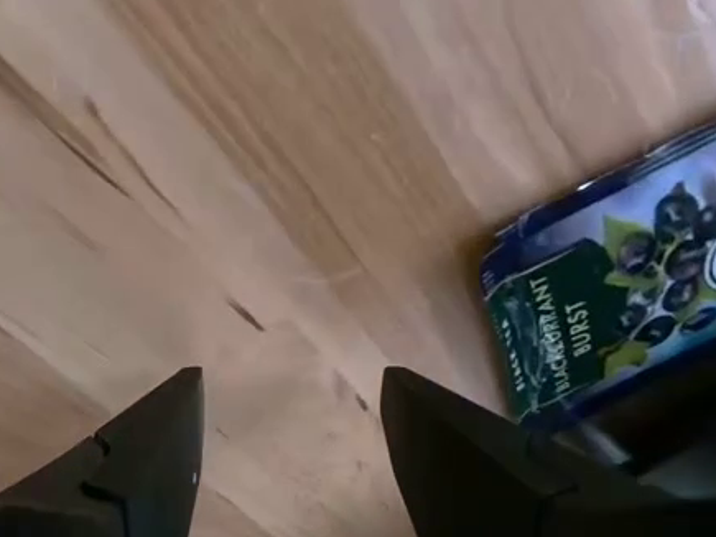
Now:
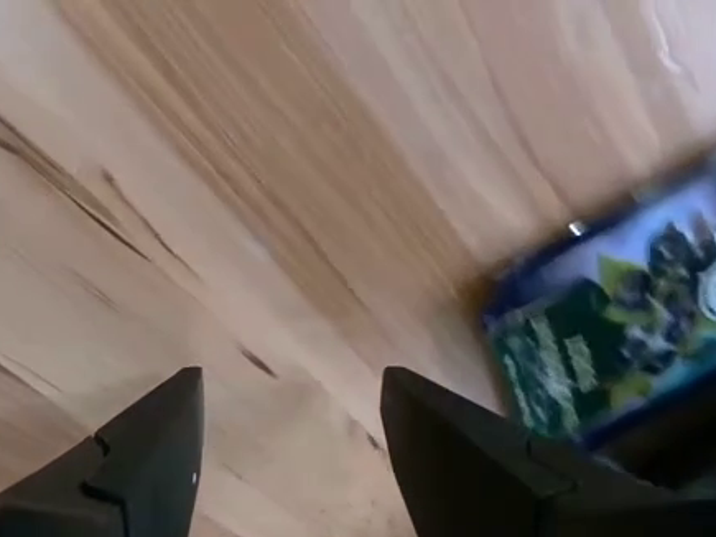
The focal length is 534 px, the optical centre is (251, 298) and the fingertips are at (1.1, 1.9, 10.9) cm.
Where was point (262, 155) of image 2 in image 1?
[258, 90]
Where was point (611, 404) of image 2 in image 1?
[605, 372]
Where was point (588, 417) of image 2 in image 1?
[580, 384]
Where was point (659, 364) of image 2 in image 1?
[656, 333]
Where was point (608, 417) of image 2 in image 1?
[601, 385]
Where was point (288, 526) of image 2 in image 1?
[272, 487]
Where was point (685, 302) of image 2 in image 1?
[689, 269]
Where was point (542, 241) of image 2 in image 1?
[548, 198]
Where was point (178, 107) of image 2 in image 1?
[170, 33]
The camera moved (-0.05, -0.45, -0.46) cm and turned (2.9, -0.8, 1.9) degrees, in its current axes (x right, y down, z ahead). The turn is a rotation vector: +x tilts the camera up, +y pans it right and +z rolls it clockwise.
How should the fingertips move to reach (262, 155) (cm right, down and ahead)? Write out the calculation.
Match in image 1: (258, 90)
Lens distortion: small
With the camera's turn undone = (258, 90) rotated by (-2.9, 0.8, -1.9) degrees = (259, 120)
Shift in y = 120 - 155 = -35 px
Pixels from centre = 120 - 298 = -178 px
Depth = (focal length * move down - pixels from centre * move ahead) / shift = (534 * (-0.45) - (-178) * (-0.46)) / (-35) = (-240.3 - 81.88) / (-35) = -322.18 / (-35) = 9.2 cm
Right of the camera = (x - centre x) * depth / focal length = (262 - 251) * 9.2 / 534 = 0.2 cm
Down from the camera = (y - centre y) * depth / focal length = (155 - 298) * 9.2 / 534 = -2.5 cm
Offset = (right, down, depth) - fingertips = (0.2, -2.5, 9.2) - (1.1, 1.9, 10.9) = (-0.9, -4.4, -1.7) cm
Would the fingertips close on that exact spot? no
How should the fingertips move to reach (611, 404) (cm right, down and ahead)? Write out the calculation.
Match in image 1: (605, 372)
Lens distortion: small
With the camera's turn undone = (605, 372) rotated by (-2.9, 0.8, -1.9) degrees = (621, 388)
Shift in y = 388 - 404 = -16 px
Pixels from centre = 388 - 298 = 90 px
Depth = (focal length * move down - pixels from centre * move ahead) / shift = (534 * (-0.45) - 90 * (-0.46)) / (-16) = (-240.3 - (-41.4)) / (-16) = -198.9 / (-16) = 12.4 cm
Right of the camera = (x - centre x) * depth / focal length = (611 - 251) * 12.4 / 534 = 8.4 cm
Down from the camera = (y - centre y) * depth / focal length = (404 - 298) * 12.4 / 534 = 2.5 cm
Offset = (right, down, depth) - fingertips = (8.4, 2.5, 12.4) - (1.1, 1.9, 10.9) = (7.3, 0.6, 1.5) cm
Would the fingertips close on that exact spot? no
